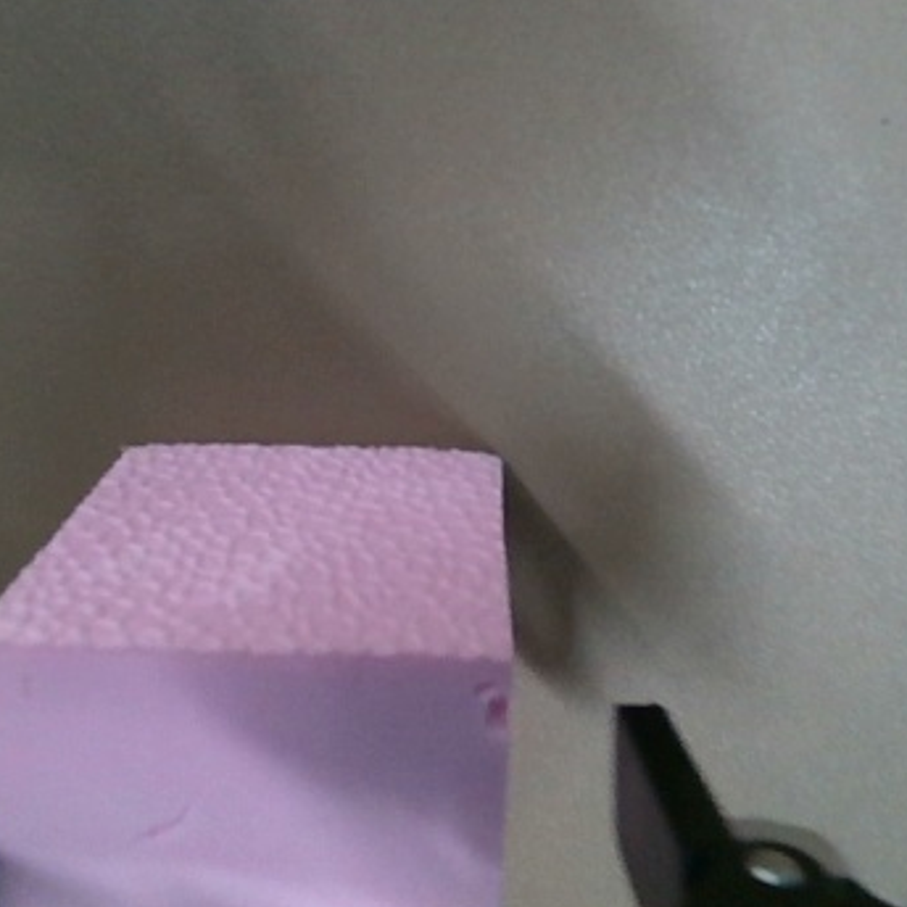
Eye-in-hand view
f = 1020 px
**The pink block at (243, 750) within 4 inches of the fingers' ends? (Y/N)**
Y

